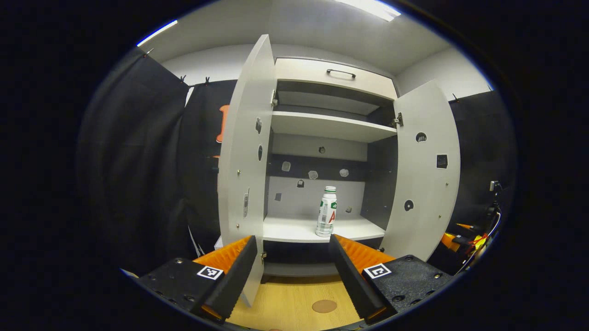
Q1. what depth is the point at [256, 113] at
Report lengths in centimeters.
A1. 28.8 cm.

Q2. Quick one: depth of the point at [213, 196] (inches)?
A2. 34.1 in.

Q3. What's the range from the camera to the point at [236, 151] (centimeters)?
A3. 20.4 cm.

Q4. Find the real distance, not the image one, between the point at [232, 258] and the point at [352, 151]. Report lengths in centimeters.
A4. 76.2 cm.

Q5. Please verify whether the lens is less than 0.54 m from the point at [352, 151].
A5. Nope.

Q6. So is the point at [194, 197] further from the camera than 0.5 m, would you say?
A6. Yep.

